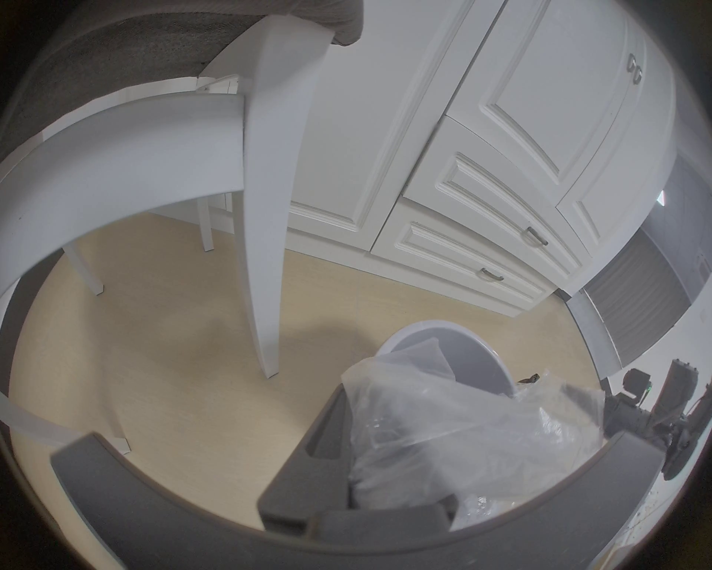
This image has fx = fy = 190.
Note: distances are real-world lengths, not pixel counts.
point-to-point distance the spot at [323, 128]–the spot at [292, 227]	0.245 meters
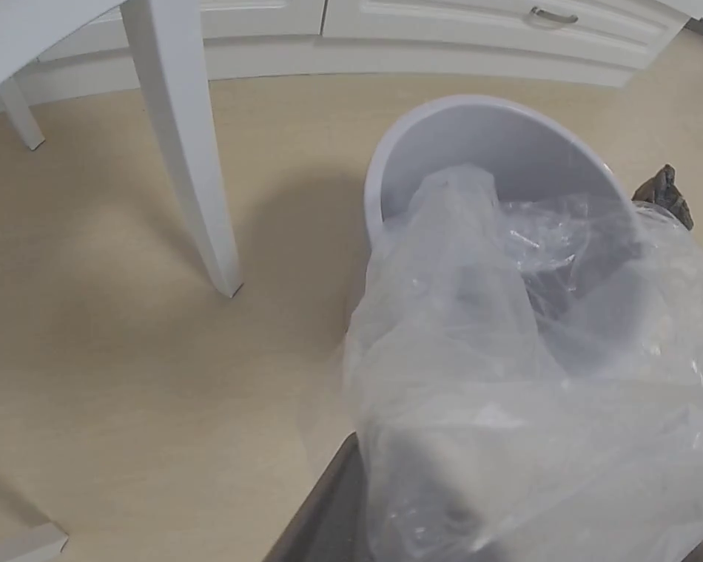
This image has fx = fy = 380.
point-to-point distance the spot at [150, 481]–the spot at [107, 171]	0.377 meters
